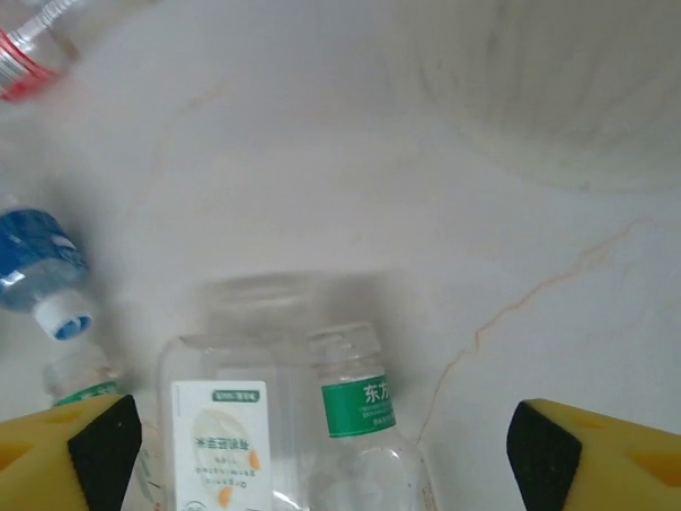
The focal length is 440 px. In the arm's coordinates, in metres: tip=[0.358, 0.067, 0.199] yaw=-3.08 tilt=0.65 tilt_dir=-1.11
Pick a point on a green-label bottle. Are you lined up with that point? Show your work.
Green-label bottle: pixel (356, 408)
Where the gripper would land if lowered straight down: (407, 350)
Gap right in the picture ≈ -0.022 m
Gap up in the picture ≈ -0.027 m
Picture right, in the arm's axes = (cos(yaw), sin(yaw)) = (cos(-3.08), sin(-3.08)) = (-0.998, -0.062)
Picture up, in the arm's axes = (-sin(yaw), cos(yaw)) = (0.062, -0.998)
Move = gap right * picture right + gap up * picture up = -0.022 * (-0.998, -0.062) + (-0.027) * (0.062, -0.998) = (0.020, 0.028) m
Target = tip + move = (0.358, 0.067) + (0.020, 0.028) = (0.378, 0.095) m
Length of the move = sqrt(0.020^2 + 0.028^2) = 0.034 m
Lined up (within 0.02 m)? 0.034 >= 0.02, so no
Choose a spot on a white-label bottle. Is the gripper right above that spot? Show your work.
White-label bottle: pixel (221, 440)
Where the gripper would land if lowered straight down: (407, 350)
Gap right in the picture ≈ -0.097 m
Gap up in the picture ≈ -0.048 m
Picture right, in the arm's axes = (cos(yaw), sin(yaw)) = (cos(-3.08), sin(-3.08)) = (-0.998, -0.062)
Picture up, in the arm's axes = (-sin(yaw), cos(yaw)) = (0.062, -0.998)
Move = gap right * picture right + gap up * picture up = -0.097 * (-0.998, -0.062) + (-0.048) * (0.062, -0.998) = (0.094, 0.054) m
Target = tip + move = (0.358, 0.067) + (0.094, 0.054) = (0.452, 0.121) m
Length of the move = sqrt(0.094^2 + 0.054^2) = 0.108 m
Lined up (within 0.02 m)? 0.108 >= 0.02, so no
